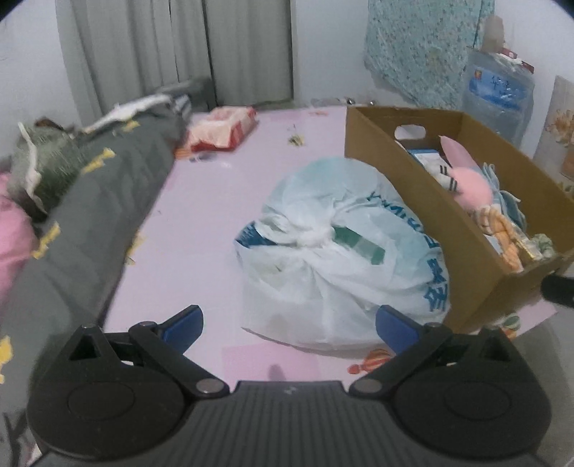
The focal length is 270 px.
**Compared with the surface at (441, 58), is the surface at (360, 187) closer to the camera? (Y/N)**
Y

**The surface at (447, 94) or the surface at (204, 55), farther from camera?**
Of the surface at (447, 94) and the surface at (204, 55), the one sitting further away is the surface at (204, 55).

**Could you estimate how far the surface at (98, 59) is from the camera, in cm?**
Along the camera's viewing axis, the surface at (98, 59) is 158.1 centimetres out.

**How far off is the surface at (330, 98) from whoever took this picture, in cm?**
As far as I can tell, the surface at (330, 98) is 199.6 centimetres from the camera.

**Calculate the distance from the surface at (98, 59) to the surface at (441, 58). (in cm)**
From the surface at (98, 59) to the surface at (441, 58) it is 282.5 centimetres.

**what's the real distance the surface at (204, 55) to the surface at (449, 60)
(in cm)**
The distance separating the surface at (204, 55) and the surface at (449, 60) is roughly 196.6 centimetres.

